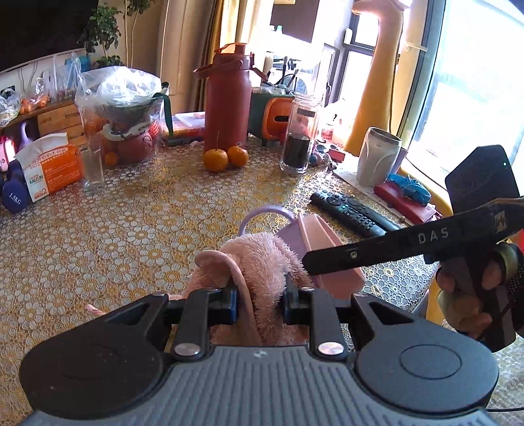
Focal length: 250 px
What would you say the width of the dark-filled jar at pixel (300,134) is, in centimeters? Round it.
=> About 6 centimeters across.
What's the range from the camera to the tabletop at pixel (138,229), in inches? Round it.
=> Somewhere near 13 inches.
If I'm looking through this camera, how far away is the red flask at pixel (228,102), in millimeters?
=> 473 millimeters from the camera.
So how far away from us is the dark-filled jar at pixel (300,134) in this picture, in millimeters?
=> Estimated at 493 millimeters.
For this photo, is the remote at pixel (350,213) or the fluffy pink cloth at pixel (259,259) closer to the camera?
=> Going with the fluffy pink cloth.
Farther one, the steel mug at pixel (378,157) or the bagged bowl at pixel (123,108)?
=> The more distant is the steel mug.
